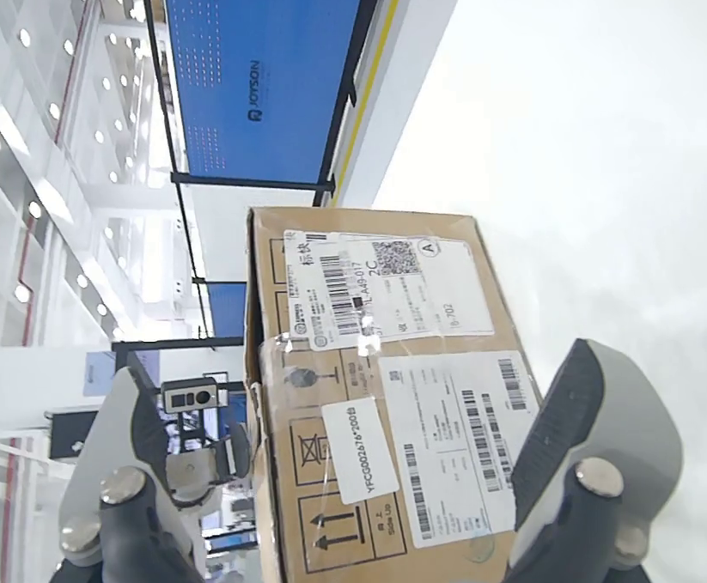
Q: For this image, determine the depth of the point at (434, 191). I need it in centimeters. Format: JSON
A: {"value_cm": 39.1}
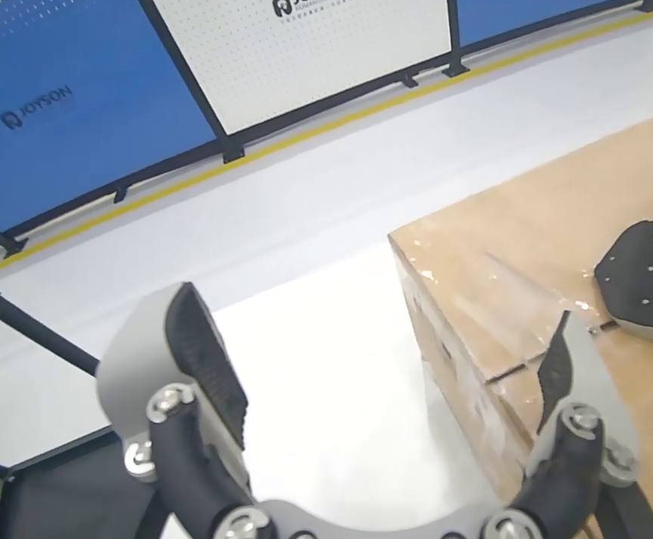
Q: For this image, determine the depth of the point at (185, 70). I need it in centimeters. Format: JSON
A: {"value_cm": 201.6}
